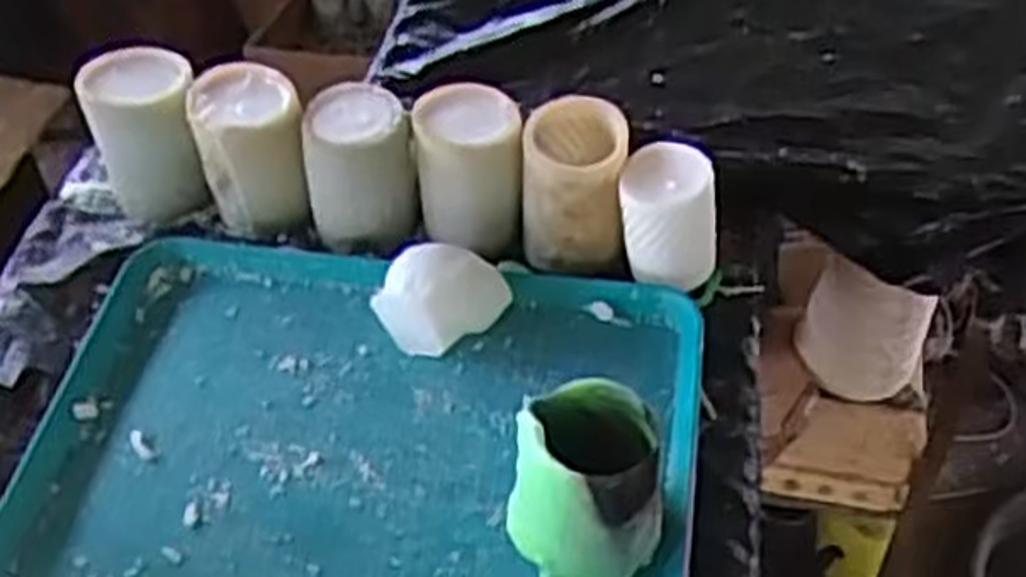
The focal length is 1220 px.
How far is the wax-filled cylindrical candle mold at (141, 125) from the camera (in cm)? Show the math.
Opposite edges: (119, 47), (184, 215)
Real size: about 14.3 cm
Size in the image = sqrt((184 - 119)^2 + (215 - 47)^2) = 180 px
Depth = focal length * real size / size in the image = 1220 * 14.3 / 180 = 96.9 cm
